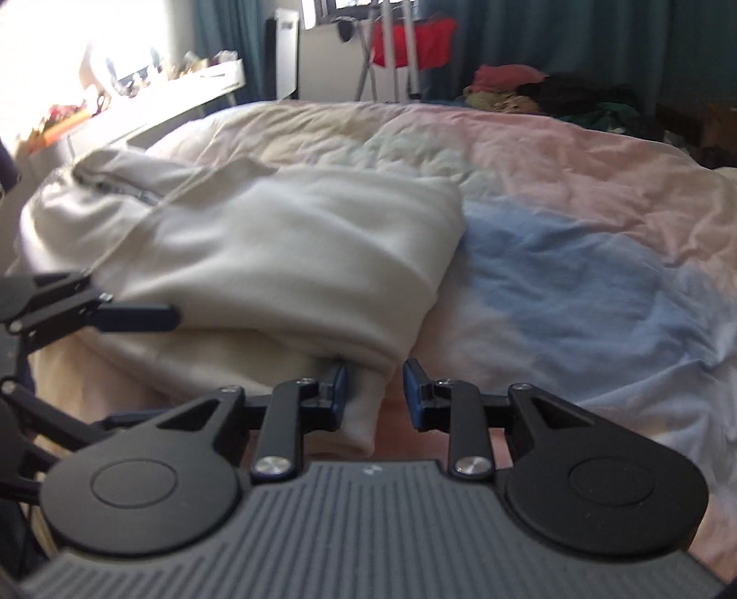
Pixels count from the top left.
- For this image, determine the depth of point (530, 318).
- Approximately 21.7 centimeters.
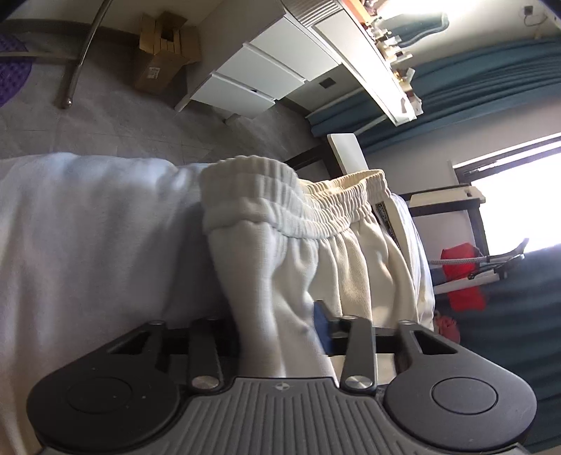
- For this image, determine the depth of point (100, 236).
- Approximately 11.0 centimeters.
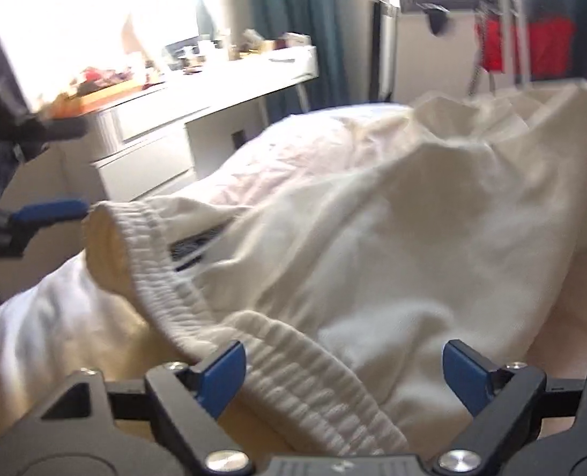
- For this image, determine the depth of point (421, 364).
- Approximately 19.8 centimeters.
